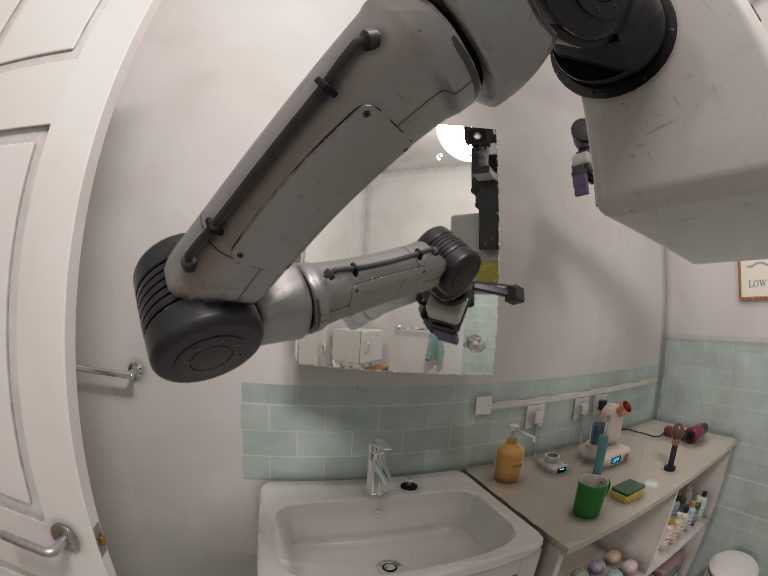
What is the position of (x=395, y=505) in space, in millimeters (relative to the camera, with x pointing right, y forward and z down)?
(30, 812, 572)

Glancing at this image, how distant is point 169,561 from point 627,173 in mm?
1354

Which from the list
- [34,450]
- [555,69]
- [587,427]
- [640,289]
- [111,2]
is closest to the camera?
[555,69]

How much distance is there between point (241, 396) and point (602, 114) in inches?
36.10

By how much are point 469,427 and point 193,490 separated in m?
0.838

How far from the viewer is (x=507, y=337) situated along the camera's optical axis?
1060 millimetres

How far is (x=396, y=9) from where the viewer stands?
14.2cm

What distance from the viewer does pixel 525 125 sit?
113.2cm

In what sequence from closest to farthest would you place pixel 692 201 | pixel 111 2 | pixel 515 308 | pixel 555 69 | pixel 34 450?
pixel 692 201 → pixel 555 69 → pixel 34 450 → pixel 111 2 → pixel 515 308

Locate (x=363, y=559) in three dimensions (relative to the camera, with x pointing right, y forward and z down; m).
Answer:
(-0.051, 0.696, 0.671)

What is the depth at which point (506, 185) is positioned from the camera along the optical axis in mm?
1087

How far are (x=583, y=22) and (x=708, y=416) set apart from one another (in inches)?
68.10

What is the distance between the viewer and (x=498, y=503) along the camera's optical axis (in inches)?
30.09

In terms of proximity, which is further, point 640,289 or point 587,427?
point 640,289

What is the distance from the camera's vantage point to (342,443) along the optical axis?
901 mm

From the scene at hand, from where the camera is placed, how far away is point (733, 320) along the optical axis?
3.193 ft

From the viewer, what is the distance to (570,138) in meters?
1.200

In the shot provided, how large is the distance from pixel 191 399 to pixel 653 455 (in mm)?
1508

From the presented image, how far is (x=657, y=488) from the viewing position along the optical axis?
27.16 inches

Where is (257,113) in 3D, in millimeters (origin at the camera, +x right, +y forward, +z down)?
(-356, 872, -492)

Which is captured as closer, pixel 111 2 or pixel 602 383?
pixel 111 2

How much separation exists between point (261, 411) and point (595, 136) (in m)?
0.901

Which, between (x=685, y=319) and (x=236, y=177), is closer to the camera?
(x=236, y=177)
